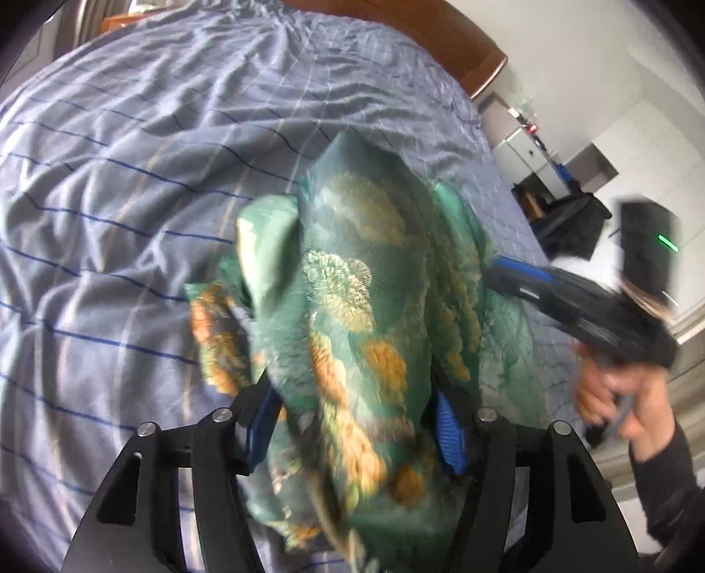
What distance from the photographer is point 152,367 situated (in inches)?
5.20

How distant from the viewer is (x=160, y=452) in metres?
0.054

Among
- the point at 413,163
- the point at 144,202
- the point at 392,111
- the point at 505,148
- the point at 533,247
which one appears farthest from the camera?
the point at 505,148

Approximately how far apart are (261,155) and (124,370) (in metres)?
0.234

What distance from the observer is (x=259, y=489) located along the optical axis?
0.402 ft

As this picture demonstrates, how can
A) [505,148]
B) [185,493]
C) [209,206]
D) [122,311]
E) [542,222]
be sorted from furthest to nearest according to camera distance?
1. [542,222]
2. [505,148]
3. [209,206]
4. [122,311]
5. [185,493]

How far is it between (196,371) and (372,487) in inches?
5.10

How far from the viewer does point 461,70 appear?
1167 millimetres

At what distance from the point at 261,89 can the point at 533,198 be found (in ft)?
7.509

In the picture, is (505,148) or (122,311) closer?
(122,311)

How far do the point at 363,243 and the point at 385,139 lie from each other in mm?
446

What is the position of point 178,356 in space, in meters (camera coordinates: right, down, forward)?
(-0.109, 0.041, 0.144)

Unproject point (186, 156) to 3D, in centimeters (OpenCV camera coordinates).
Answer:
(-14.4, -11.8, 18.5)

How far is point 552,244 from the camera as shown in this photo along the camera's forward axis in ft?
5.483

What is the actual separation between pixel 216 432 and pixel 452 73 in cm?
191.2

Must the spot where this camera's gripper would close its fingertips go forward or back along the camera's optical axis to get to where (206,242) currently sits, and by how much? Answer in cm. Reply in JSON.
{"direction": "forward", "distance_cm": 6.1}

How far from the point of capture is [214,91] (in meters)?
0.276

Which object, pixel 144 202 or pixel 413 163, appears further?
pixel 413 163

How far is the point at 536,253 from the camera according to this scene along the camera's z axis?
2.157ft

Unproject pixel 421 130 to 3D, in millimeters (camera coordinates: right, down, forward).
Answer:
(197, -446, 642)

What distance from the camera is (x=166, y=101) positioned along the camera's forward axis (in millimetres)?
220

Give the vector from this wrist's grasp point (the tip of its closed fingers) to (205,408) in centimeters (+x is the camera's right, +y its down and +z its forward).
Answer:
(-8.9, 3.7, 0.9)

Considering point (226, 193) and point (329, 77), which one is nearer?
point (226, 193)

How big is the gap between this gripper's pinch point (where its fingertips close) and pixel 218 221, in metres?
0.161

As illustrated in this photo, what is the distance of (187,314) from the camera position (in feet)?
0.539

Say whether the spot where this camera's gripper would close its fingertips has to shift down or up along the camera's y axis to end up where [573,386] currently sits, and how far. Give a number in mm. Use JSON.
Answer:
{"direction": "down", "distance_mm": 199}
